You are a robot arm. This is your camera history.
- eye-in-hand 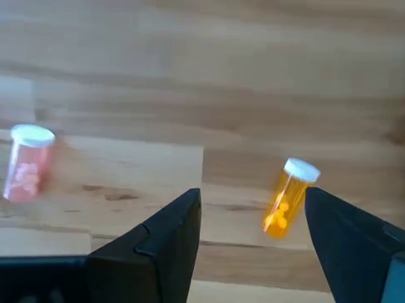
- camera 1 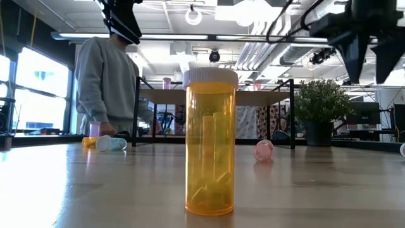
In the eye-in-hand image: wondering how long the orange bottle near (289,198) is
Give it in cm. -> 7.3 centimetres
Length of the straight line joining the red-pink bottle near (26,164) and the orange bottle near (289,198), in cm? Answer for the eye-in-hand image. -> 23.4 centimetres
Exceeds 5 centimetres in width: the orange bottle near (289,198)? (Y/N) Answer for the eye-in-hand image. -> N
